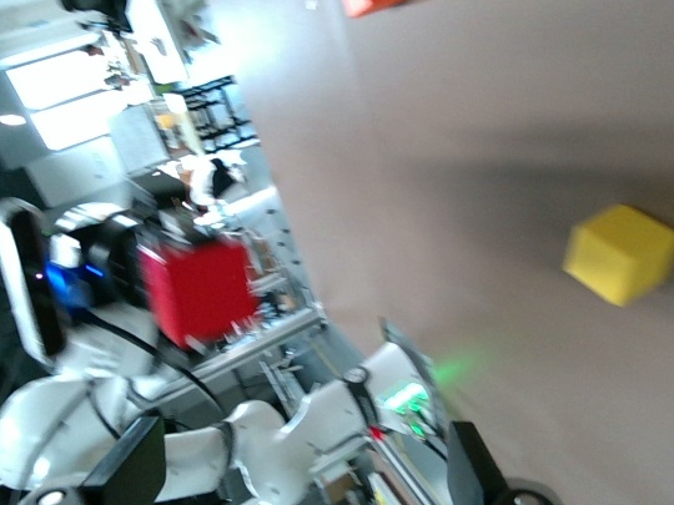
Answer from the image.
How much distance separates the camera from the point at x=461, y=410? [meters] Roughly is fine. 0.86 meters
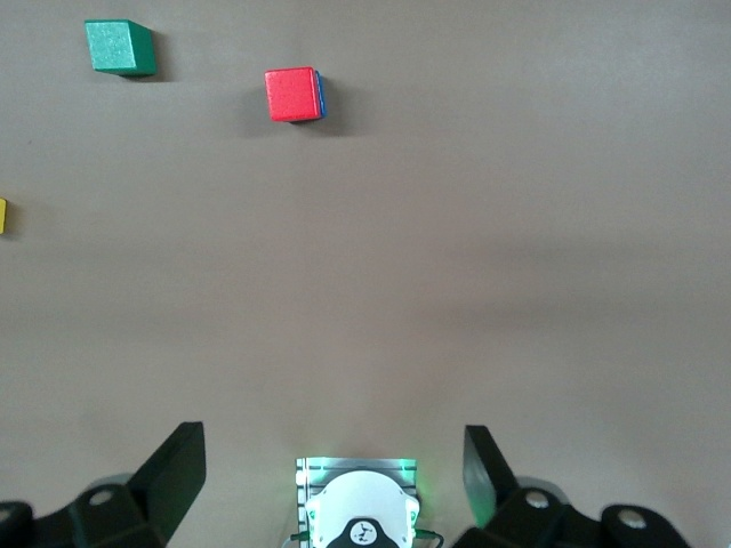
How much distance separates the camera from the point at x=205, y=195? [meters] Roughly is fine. 0.58 meters
